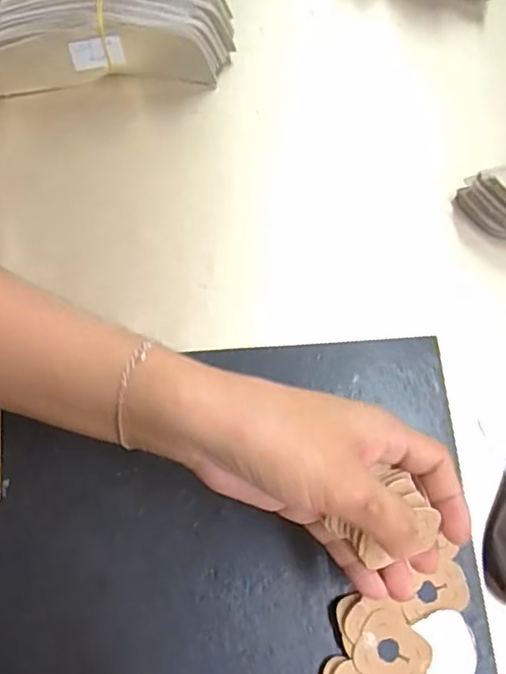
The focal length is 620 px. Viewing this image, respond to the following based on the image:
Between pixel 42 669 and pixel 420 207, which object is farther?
pixel 420 207

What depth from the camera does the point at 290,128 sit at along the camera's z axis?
46.2cm

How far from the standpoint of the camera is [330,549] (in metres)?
0.29

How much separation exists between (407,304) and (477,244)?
0.222 feet

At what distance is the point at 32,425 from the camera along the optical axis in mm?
349

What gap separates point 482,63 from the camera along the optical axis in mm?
504

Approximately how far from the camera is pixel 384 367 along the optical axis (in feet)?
1.27

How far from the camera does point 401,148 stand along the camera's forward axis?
1.546 ft

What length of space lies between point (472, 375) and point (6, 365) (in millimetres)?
293

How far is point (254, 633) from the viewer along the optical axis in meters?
0.32

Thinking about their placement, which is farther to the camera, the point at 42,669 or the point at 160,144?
the point at 160,144

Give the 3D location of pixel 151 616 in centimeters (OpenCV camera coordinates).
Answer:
(-5.6, 15.4, 32.0)

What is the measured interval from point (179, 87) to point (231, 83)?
0.04 m

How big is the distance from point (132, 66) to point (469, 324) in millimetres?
292

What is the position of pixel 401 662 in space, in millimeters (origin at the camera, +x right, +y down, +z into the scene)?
(77, 174, 318)

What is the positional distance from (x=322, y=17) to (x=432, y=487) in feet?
1.24

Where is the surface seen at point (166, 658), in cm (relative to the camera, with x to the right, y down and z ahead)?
(-4.7, 17.4, 31.4)

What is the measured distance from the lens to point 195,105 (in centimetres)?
45.5

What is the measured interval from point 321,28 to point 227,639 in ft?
1.44

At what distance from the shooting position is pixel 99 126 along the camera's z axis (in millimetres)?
450

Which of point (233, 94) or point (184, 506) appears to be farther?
point (233, 94)
